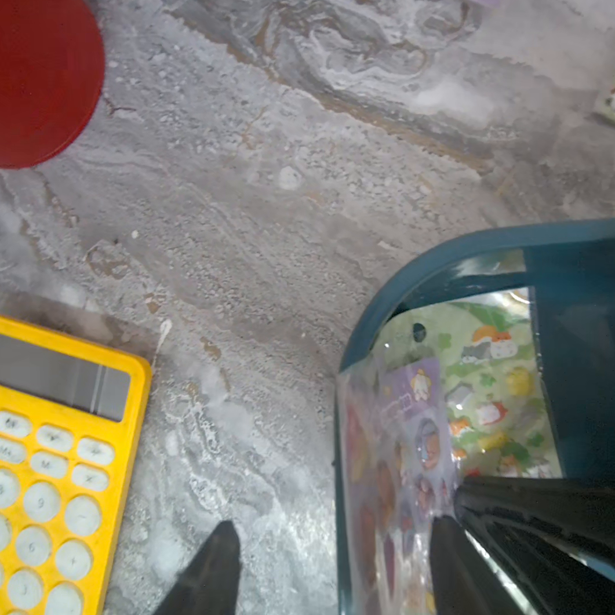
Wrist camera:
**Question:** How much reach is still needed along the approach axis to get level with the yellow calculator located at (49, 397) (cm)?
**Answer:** 7.4 cm

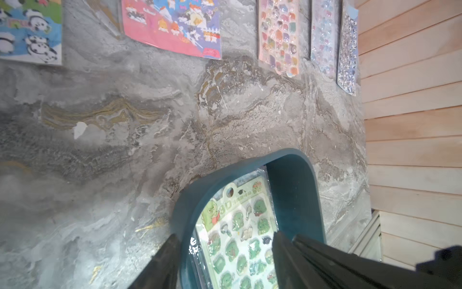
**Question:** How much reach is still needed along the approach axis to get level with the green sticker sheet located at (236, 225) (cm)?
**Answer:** 5.9 cm

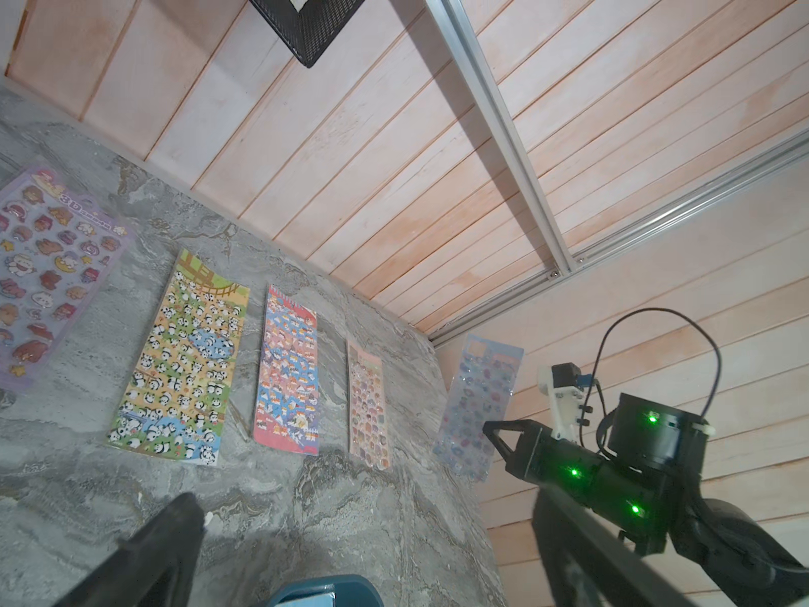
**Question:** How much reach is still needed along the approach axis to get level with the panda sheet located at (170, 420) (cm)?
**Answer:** 17.9 cm

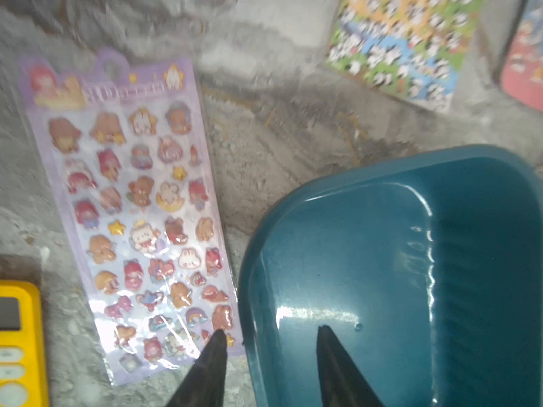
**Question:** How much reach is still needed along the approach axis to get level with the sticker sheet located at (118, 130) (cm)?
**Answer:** 8.2 cm

